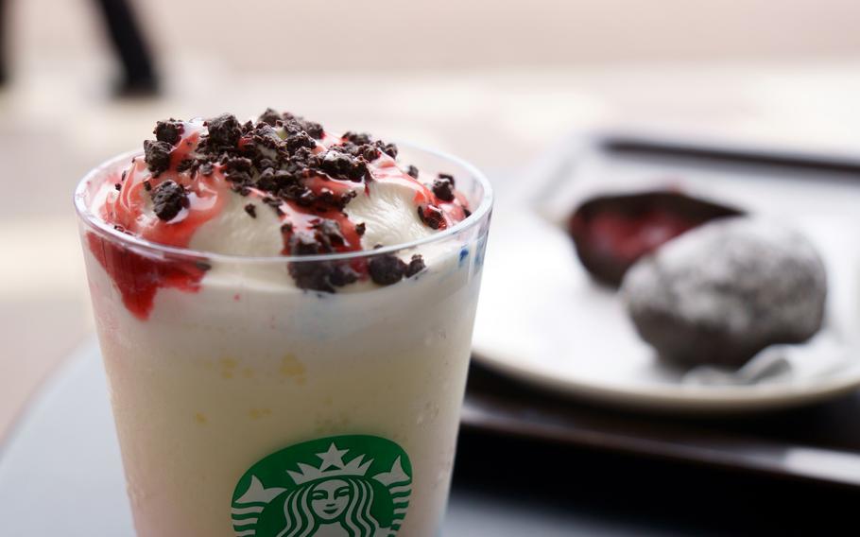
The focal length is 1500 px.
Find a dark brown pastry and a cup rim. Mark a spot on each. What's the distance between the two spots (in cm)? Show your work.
Dark brown pastry: at (727, 293), depth ≈ 55.3 cm
Cup rim: at (318, 257), depth ≈ 33.1 cm
Offset in the image plane ≈ 13.5 cm
Depth offset = 55.3 − 33.1 = 22.2 cm
Distance = √(offset in the image plane² + depth offset²) = √(13.5² + 22.2²) = 26.0 cm
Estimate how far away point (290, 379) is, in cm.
34.5
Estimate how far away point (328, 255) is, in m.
0.333
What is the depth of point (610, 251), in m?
0.638
